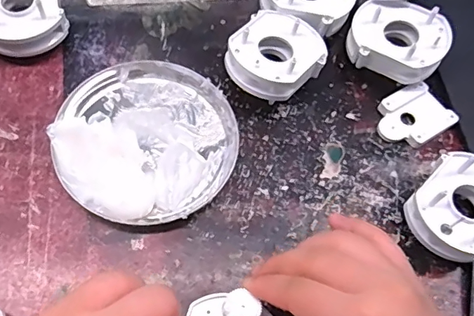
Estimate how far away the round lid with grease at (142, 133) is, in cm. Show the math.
Edges: (46, 133), (239, 133)
Actual span ≈ 13.5 cm
Span in pixels = 239 - 46 = 193 px
Focal length ≈ 460 px
Depth = focal length · actual span / span in pixels = 460 · 13.5 / 193 = 32.2 cm
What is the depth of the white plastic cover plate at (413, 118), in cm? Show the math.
Edges: (380, 137), (438, 100)
Actual span ≈ 5.1 cm
Span in pixels = √((438 - 380)² + (137 - 100)²) = 69 px
Depth = focal length · actual span / span in pixels = 460 · 5.1 / 69 = 34.0 cm
